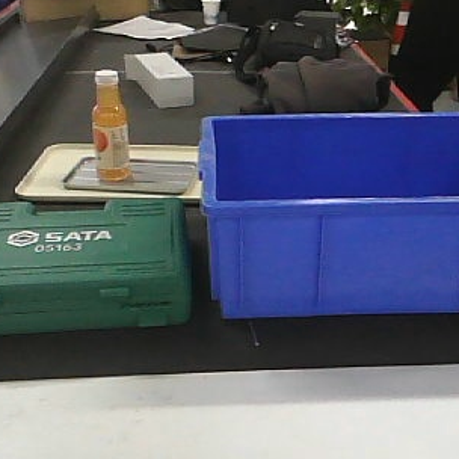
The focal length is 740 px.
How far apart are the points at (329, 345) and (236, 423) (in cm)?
17.4
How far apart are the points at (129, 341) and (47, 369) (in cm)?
10.6
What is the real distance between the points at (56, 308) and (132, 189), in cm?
43.0
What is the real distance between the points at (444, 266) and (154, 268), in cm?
37.1
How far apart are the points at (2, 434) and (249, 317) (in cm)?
33.0
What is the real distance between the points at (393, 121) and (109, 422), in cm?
64.7
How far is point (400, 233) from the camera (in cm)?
91.4
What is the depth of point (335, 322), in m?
0.974
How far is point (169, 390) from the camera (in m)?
0.911
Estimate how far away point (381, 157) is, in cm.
121.6
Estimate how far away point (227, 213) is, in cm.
88.8
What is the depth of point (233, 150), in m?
1.195
